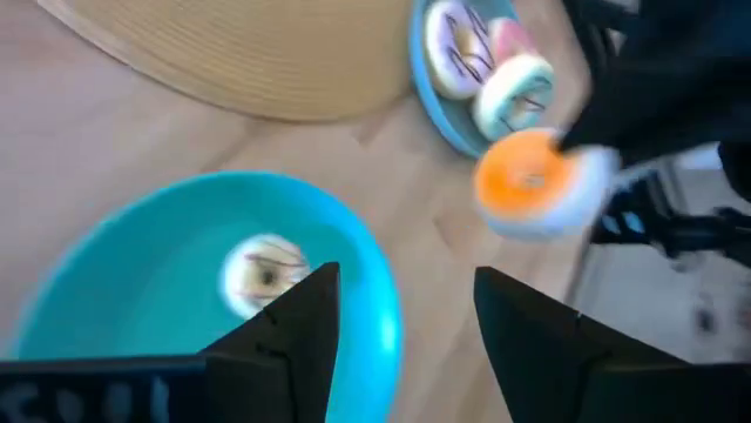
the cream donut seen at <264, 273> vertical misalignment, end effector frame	Down by 5 centimetres
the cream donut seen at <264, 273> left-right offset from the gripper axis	Left by 7 centimetres
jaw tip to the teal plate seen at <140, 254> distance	14 centimetres
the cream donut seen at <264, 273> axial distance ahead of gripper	9 centimetres
